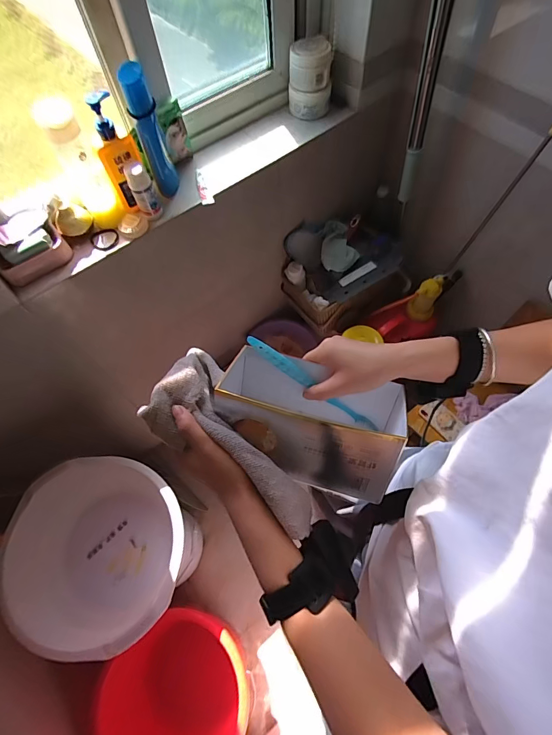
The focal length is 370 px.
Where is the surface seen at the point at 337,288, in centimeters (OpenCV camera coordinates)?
(17.6, -22.6, 106.3)

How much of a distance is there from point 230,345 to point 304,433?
2.910 ft

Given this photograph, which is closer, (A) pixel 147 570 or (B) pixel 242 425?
(B) pixel 242 425

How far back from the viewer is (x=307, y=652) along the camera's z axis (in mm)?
283

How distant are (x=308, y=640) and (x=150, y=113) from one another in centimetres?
77.8

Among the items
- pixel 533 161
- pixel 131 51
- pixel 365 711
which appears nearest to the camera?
pixel 365 711

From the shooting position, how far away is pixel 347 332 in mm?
1083

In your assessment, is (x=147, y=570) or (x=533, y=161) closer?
(x=533, y=161)

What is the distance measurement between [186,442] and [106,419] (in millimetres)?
831

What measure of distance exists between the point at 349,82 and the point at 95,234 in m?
0.655

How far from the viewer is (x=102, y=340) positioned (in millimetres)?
1010

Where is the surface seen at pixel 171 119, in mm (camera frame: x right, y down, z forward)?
(-203, -484, 725)

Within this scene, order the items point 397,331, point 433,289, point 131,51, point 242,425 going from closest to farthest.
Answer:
point 242,425, point 131,51, point 433,289, point 397,331

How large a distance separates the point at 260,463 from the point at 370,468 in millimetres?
104

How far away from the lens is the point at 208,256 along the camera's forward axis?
0.985 meters

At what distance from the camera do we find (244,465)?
33.4 centimetres

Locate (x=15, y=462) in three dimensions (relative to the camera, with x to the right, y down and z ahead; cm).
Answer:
(-68.6, 25.1, 98.0)

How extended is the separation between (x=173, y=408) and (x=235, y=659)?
850 mm

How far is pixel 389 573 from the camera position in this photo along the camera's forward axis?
1.273ft

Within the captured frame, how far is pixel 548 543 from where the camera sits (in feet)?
0.731

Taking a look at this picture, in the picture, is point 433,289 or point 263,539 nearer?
point 263,539

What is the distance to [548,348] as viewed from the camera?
36.1 centimetres

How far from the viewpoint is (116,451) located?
3.618 ft
